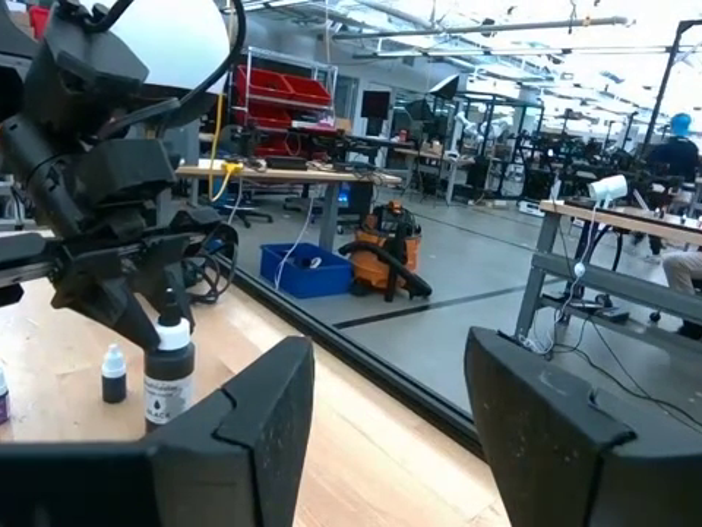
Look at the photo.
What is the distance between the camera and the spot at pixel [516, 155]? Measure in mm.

Around 4891 mm

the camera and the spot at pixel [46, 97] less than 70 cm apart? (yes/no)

Yes

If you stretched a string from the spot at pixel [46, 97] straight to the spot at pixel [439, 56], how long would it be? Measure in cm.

Around 516 cm

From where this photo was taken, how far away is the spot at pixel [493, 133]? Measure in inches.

Around 197 in

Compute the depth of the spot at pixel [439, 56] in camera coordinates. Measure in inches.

Around 194 in

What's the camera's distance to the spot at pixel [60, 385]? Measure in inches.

Around 15 in

